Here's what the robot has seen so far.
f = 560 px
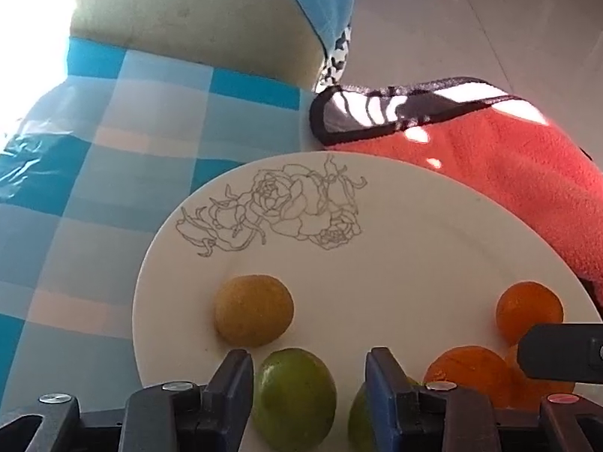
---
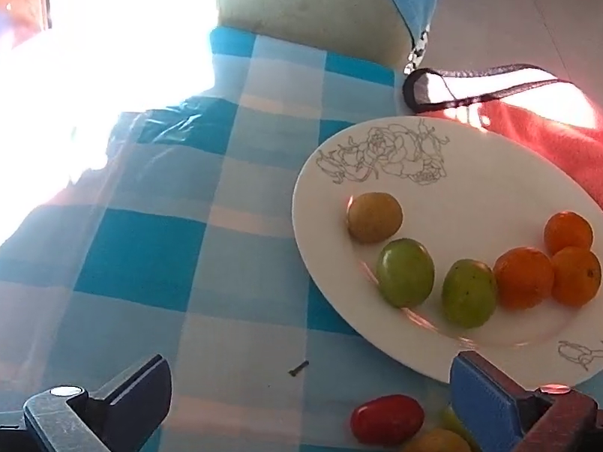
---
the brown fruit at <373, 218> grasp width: 30 mm.
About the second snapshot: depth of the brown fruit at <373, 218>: 286 mm.
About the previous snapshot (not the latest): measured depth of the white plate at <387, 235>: 268 mm.
